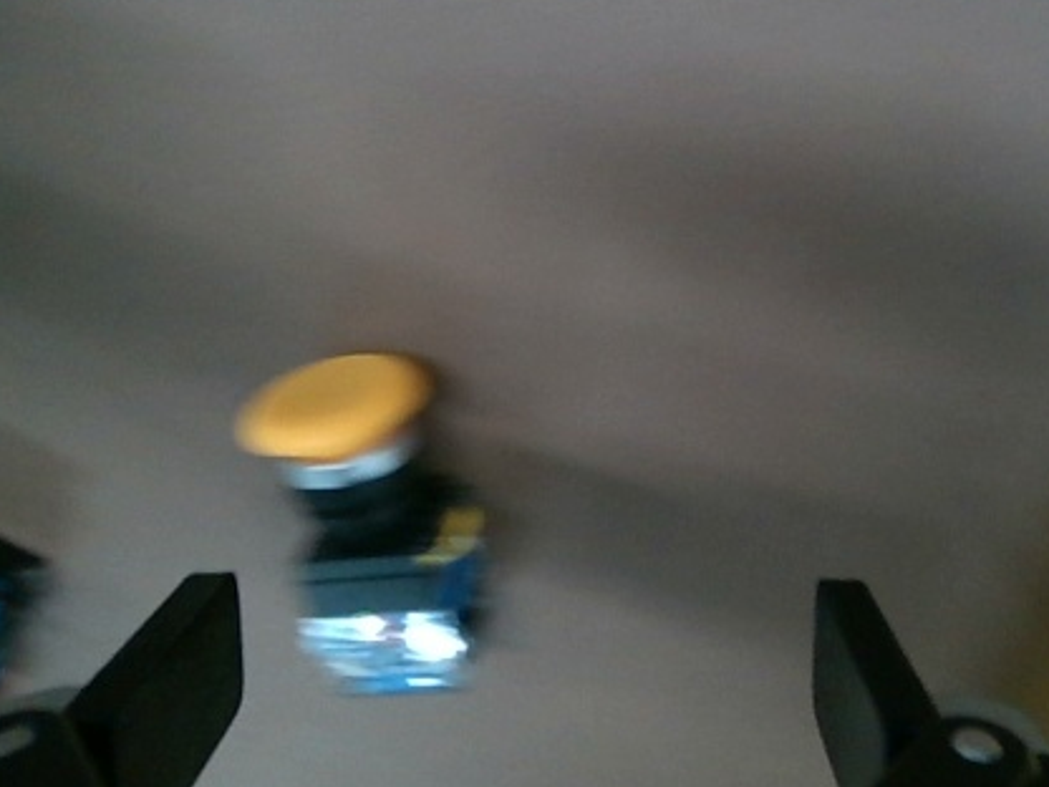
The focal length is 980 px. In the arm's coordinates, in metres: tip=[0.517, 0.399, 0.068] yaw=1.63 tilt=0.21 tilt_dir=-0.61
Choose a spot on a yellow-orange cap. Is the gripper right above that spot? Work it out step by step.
Yellow-orange cap: at (331, 409)
Spot straight below the gripper: (596, 412)
Gap right in the picture ≈ -0.055 m
Gap up in the picture ≈ 0.010 m
Picture right, in the arm's axes = (cos(yaw), sin(yaw)) = (cos(1.63), sin(1.63)) = (-0.059, 0.998)
Picture up, in the arm's axes = (-sin(yaw), cos(yaw)) = (-0.998, -0.059)
Move = gap right · picture right + gap up · picture up = -0.055 · (-0.059, 0.998) + 0.010 · (-0.998, -0.059) = (-0.007, -0.055) m
Goal = tip + move = (0.517, 0.399) + (-0.007, -0.055) = (0.510, 0.344) m
Distance to move = √((-0.007)² + (-0.055)²) = 0.055 m
Lined up (within 0.02 m)? 0.055 ≥ 0.02, so no
